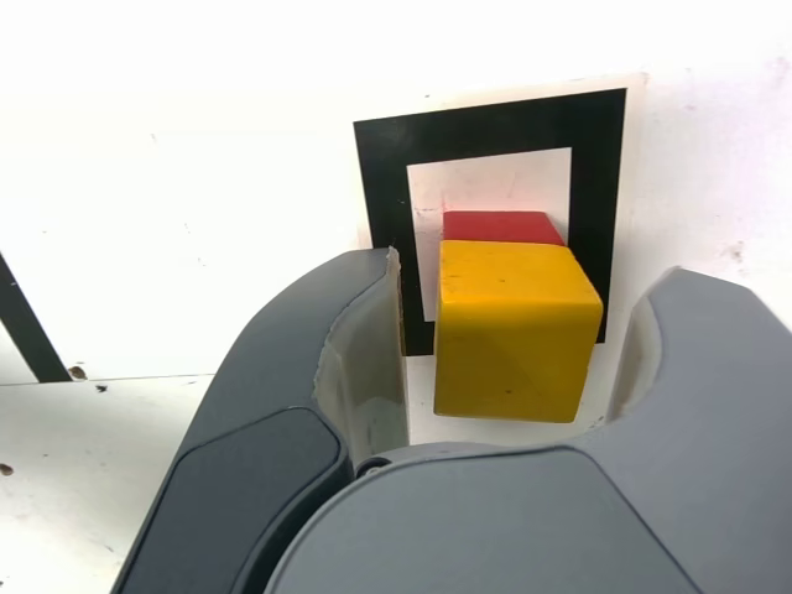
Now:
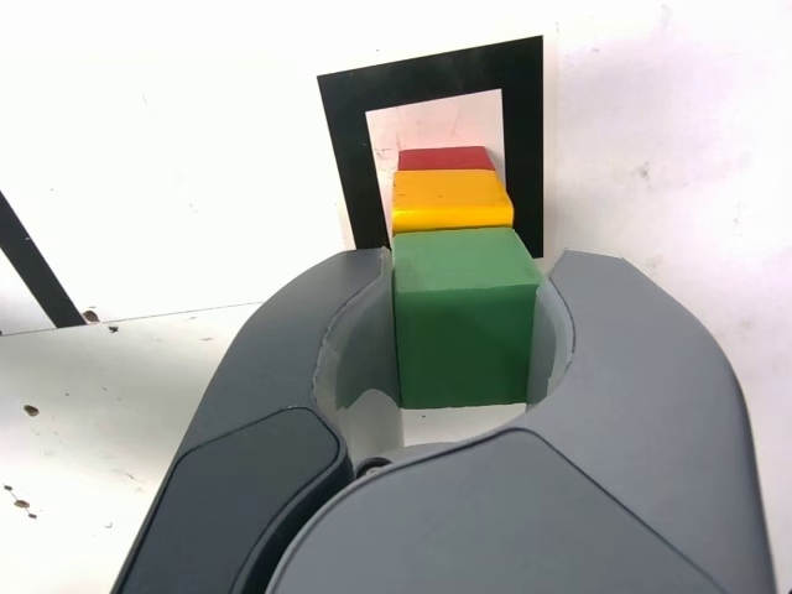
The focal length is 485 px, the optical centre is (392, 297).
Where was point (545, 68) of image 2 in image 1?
[625, 126]
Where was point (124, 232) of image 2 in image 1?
[120, 283]
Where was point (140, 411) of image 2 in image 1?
[126, 479]
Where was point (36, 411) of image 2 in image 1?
[10, 470]
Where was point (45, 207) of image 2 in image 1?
[35, 251]
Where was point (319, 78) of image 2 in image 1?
[356, 125]
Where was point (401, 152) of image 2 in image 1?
[446, 214]
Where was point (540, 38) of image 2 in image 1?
[622, 91]
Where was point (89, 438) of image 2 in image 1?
[67, 504]
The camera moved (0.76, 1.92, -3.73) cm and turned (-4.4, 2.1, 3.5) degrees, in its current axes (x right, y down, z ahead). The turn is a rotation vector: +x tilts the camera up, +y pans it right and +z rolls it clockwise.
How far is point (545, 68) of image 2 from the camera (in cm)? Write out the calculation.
In image 1: (625, 126)
Lens distortion: small
Corrected for the turn = (625, 126) rotated by (4.4, -2.1, -3.5) degrees = (598, 72)
Parallax in x = 598 − 545 = 53 px
Pixels from centre = 598 − 392 = 206 px
Depth = (focal length × move right − pixels from centre × move ahead) / parallax = (485 × 0.76 − 206 × (-3.73)) / 53 = (368.6 − (-768.38)) / 53 = 1136.98 / 53 = 21.5 cm
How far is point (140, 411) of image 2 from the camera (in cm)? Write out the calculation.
In image 1: (126, 479)
Lens distortion: small
Corrected for the turn = (126, 479) rotated by (4.4, -2.1, -3.5) degrees = (120, 457)
Parallax in y = 457 − 411 = 46 px
Pixels from centre = 457 − 297 = 160 px
Depth = (focal length × move down − pixels from centre × move ahead) / parallax = (485 × 1.92 − 160 × (-3.73)) / 46 = (931.2 − (-596.8)) / 46 = 1528 / 46 = 33.2 cm
